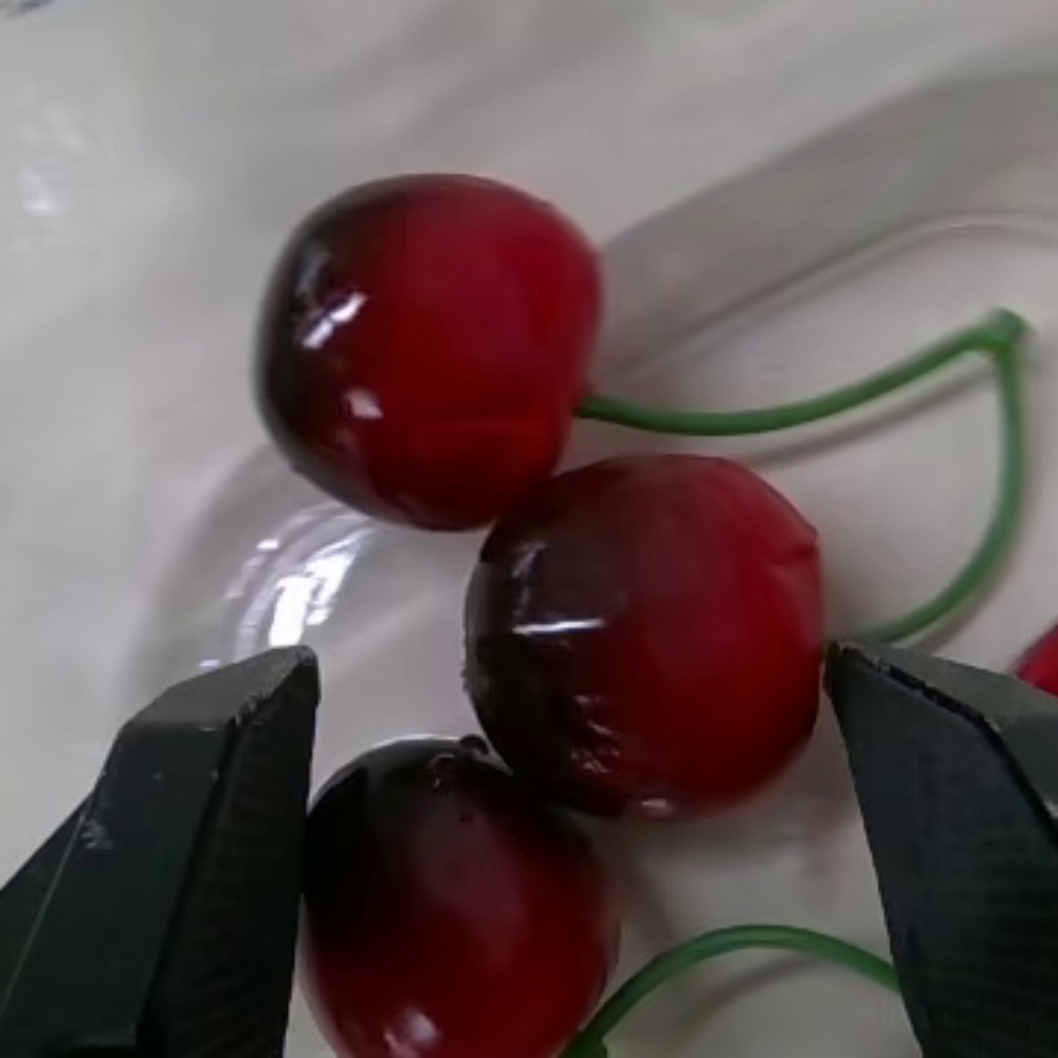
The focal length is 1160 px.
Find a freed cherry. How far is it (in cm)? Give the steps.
Pixel: (461, 938)
Edge pixels: (310, 818), (568, 1039)
Size in pixels = √((568 - 310)² + (1039 - 818)²) = 340 px
Real size ≈ 3.0 cm
Depth = focal length × real size / size in pixels = 1160 × 3.0 / 340 = 10.2 cm
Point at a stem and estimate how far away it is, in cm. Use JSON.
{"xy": [997, 334], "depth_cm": 10.9}
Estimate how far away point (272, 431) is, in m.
0.110
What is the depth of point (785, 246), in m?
0.115
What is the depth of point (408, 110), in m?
0.128
